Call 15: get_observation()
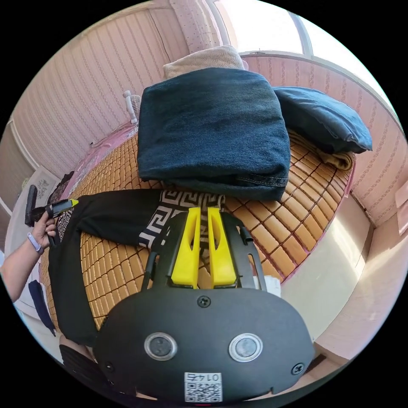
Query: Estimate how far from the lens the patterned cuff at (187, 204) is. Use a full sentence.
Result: In camera coordinates, the patterned cuff at (187, 204) has a depth of 18.3 cm.
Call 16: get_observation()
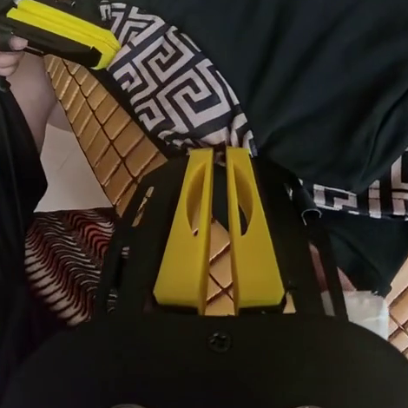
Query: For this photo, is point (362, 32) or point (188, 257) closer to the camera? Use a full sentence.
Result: In the depth comparison of point (362, 32) and point (188, 257), the closer one is point (188, 257).
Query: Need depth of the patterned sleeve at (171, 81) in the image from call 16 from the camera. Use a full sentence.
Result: The distance between the camera and the patterned sleeve at (171, 81) in the image from call 16 comes out to 17.6 cm.
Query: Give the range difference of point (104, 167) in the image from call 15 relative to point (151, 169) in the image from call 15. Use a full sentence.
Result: The additional distance from the camera to point (104, 167) in the image from call 15, beyond point (151, 169) in the image from call 15, is 23.5 cm.
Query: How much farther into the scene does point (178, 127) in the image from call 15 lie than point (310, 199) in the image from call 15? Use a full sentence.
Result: The front-to-back separation from point (310, 199) in the image from call 15 back to point (178, 127) in the image from call 15 is 3.2 cm.
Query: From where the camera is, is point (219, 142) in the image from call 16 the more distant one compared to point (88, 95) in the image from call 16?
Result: No
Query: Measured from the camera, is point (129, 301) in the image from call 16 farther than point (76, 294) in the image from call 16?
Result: No
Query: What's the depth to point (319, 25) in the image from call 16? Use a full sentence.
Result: From the lens, point (319, 25) in the image from call 16 is about 14.0 cm away.
